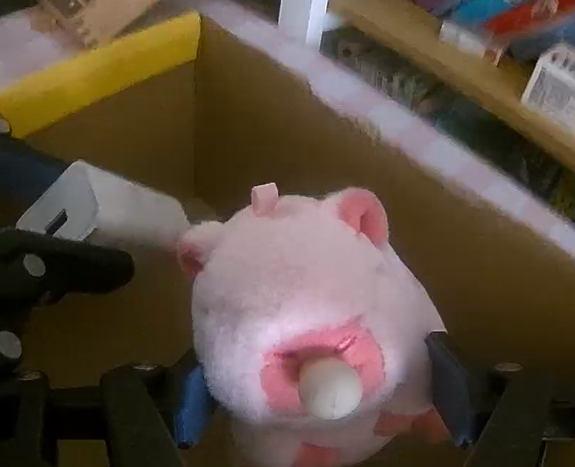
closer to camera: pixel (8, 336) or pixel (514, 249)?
pixel (8, 336)
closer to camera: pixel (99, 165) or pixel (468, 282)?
pixel (468, 282)
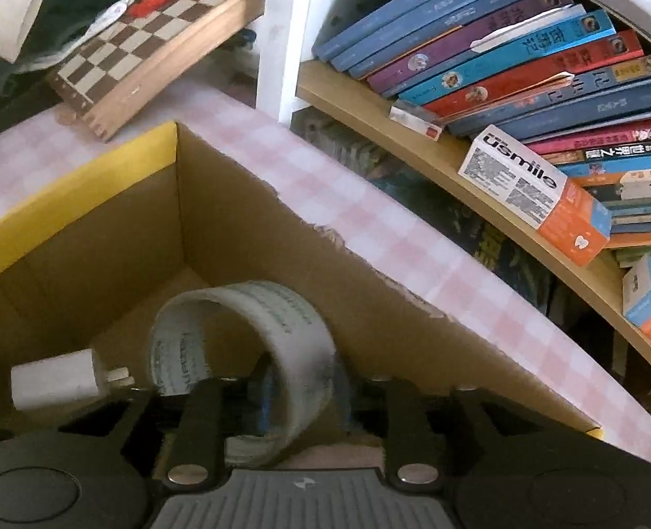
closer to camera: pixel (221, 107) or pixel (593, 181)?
pixel (593, 181)
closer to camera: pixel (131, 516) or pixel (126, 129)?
pixel (131, 516)
